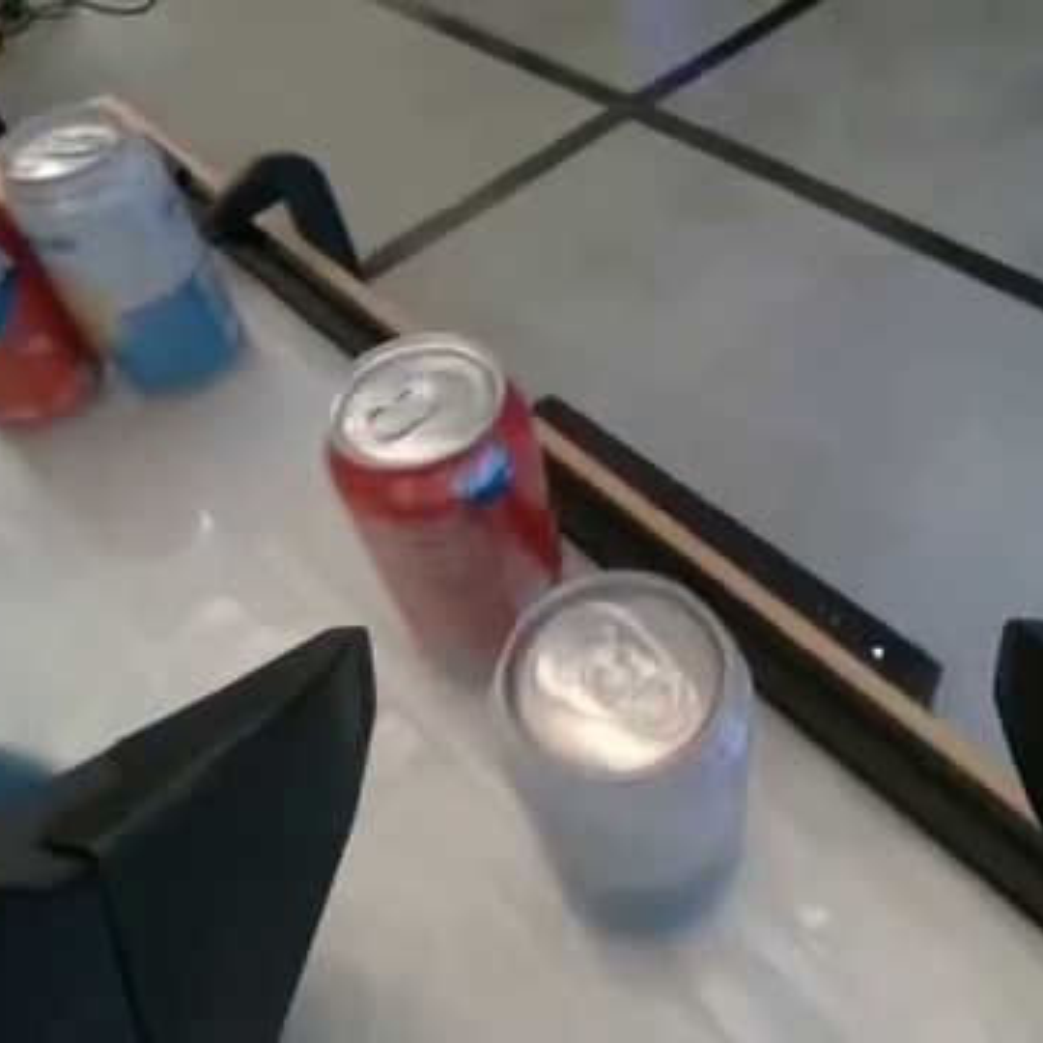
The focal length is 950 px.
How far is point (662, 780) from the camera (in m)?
0.231
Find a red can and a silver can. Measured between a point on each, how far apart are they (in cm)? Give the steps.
Red can: pixel (441, 525), depth ≈ 28.9 cm
Silver can: pixel (624, 740), depth ≈ 23.2 cm
Difference across the image ≈ 7.6 cm
Depth difference = 28.9 - 23.2 = 5.7 cm
Total distance = sqrt(difference across the image^2 + depth difference^2) = sqrt(7.6^2 + 5.7^2) = 9.5 cm
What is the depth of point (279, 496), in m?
0.434
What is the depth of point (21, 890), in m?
0.053
